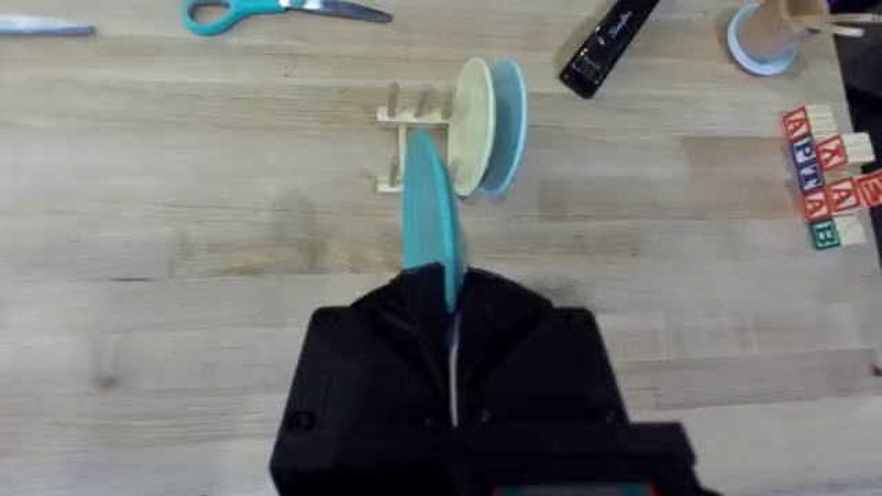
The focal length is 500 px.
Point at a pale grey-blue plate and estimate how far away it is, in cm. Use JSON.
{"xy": [509, 123], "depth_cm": 39.4}
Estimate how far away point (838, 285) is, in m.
0.52
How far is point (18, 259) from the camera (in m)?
0.42
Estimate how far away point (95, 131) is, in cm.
44.7
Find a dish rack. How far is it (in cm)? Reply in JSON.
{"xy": [401, 116], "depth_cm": 47.3}
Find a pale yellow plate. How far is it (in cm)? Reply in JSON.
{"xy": [470, 124], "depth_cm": 42.1}
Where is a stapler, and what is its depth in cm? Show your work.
Position in the image: (605, 44)
Endpoints: (594, 29), (623, 52)
Size in pixels = √((623 − 594)² + (52 − 29)²) = 37 px
Physical size ≈ 3.6 cm
Distance from the camera = focal length × physical size ÷ size in pixels = 500 × 3.6 ÷ 37 = 48.6 cm
